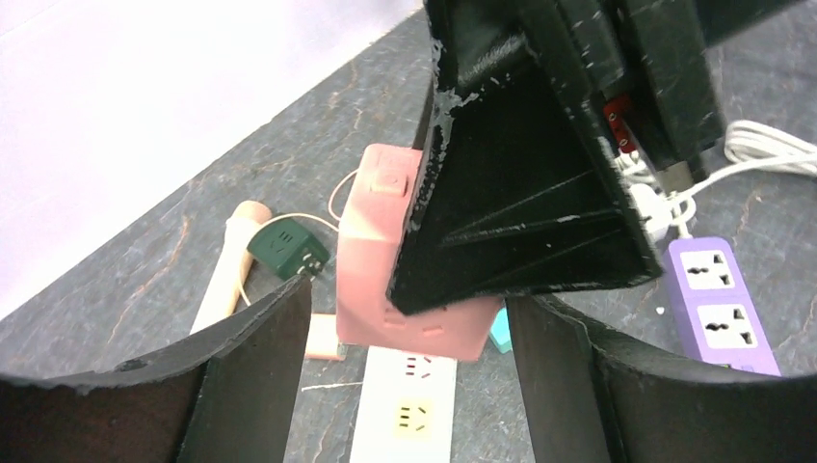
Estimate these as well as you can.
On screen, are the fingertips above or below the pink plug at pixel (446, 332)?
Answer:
Above
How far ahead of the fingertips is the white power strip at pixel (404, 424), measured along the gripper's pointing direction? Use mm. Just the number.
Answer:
16
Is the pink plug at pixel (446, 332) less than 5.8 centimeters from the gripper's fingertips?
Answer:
Yep
